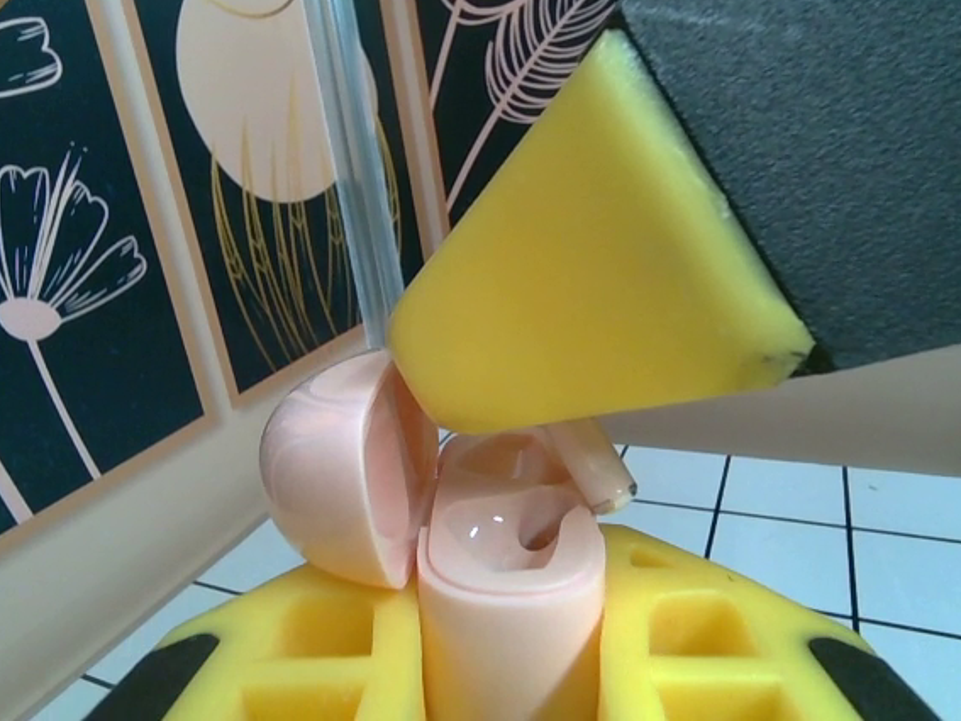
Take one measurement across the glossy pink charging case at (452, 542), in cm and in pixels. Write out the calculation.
Physical size ≈ 3.9 cm
Edge pixels: (272, 513), (605, 567)
Size in pixels = sqrt((605 - 272)^2 + (567 - 513)^2) = 337 px
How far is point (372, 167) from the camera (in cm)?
77.6
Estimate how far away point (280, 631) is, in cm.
7.4
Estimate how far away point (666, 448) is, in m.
0.679
